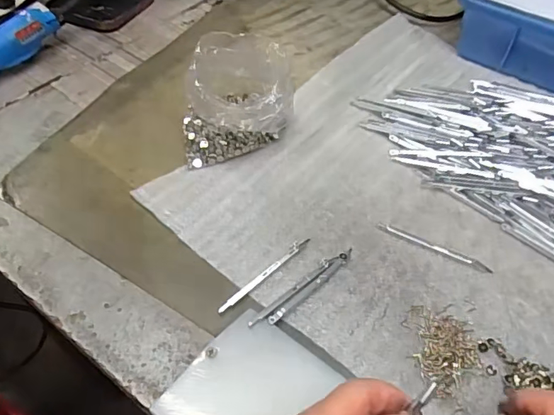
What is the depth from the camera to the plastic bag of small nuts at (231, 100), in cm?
44.7
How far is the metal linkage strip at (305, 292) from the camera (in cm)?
36.2
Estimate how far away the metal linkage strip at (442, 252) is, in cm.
40.0
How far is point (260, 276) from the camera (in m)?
0.367
